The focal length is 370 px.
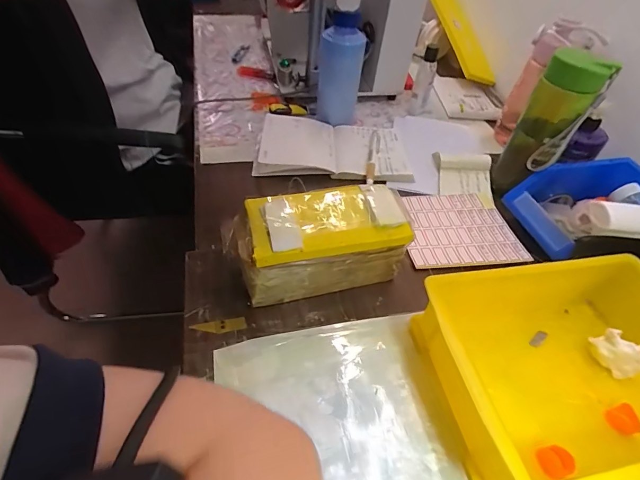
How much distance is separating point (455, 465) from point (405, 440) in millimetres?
43

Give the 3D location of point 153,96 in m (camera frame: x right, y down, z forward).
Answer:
(-0.363, -0.313, 0.814)

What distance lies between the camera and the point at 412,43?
0.678 meters

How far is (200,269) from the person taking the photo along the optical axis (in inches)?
16.28

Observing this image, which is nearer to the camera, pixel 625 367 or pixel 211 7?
pixel 625 367

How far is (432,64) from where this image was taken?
65.9 centimetres

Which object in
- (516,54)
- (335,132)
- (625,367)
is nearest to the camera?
(625,367)

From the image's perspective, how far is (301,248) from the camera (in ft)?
1.093

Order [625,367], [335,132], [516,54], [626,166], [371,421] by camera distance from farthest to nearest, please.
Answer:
[516,54]
[335,132]
[626,166]
[625,367]
[371,421]

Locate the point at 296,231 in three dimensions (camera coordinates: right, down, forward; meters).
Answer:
(-0.021, -0.008, 0.344)

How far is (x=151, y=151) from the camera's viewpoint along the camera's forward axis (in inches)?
30.73

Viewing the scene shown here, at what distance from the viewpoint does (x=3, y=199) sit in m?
0.695

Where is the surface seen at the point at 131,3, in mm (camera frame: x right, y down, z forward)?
(-400, -501, 789)

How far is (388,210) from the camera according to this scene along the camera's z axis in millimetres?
371

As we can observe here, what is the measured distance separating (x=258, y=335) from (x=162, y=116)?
0.697m

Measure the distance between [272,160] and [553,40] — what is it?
0.456 metres

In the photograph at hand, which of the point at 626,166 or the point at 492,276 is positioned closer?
the point at 492,276

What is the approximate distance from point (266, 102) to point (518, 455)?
2.105 feet

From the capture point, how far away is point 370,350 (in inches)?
14.51

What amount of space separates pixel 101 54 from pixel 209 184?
0.439m

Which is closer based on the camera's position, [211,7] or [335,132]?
[335,132]

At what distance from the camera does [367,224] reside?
357 millimetres

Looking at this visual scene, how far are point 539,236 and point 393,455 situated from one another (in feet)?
1.148
